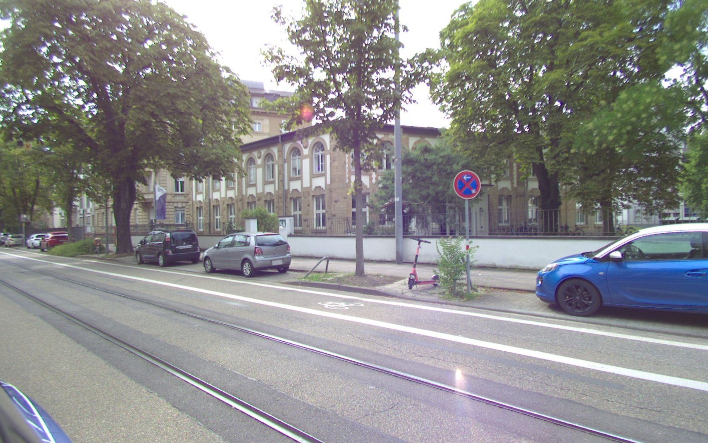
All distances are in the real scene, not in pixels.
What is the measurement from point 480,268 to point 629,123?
8.06 m

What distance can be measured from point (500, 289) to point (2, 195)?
5466 cm

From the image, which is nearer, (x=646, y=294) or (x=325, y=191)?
(x=646, y=294)

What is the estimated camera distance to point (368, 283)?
999 cm

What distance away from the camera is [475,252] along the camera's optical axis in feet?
41.7

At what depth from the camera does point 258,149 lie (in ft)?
101

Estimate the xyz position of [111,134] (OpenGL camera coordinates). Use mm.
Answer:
(-13323, 4616, -21461)

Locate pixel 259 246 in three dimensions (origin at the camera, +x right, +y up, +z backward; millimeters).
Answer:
(-3067, -771, -12682)

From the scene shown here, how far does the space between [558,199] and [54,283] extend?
2245 centimetres

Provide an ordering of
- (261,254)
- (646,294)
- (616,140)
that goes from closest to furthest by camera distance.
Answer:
1. (646,294)
2. (261,254)
3. (616,140)

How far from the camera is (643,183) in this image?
52.3ft

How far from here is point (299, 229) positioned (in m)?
28.0

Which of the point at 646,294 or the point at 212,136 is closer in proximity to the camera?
the point at 646,294

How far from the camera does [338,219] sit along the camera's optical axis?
990 inches

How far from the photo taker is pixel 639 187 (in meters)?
18.4

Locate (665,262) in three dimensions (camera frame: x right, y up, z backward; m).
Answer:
(4.62, -0.58, -5.88)

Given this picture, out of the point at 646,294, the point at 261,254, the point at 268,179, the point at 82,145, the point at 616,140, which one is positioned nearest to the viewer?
the point at 646,294

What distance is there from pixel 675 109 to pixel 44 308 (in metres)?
18.8

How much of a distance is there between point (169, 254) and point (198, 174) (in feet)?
16.2

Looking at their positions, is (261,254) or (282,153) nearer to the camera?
(261,254)

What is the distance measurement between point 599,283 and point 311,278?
24.1ft

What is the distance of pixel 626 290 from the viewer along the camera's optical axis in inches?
242

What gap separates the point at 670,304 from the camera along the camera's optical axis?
5.82 m
